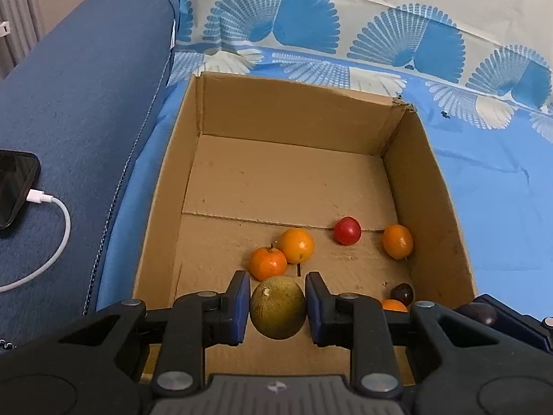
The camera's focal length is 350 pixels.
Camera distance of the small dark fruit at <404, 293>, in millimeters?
343 mm.
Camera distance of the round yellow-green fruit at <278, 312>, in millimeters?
128 mm.
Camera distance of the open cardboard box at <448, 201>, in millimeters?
328 mm.
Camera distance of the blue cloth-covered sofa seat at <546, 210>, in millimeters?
511 mm.
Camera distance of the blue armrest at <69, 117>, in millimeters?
305 mm.
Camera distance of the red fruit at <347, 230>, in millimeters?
385 mm.
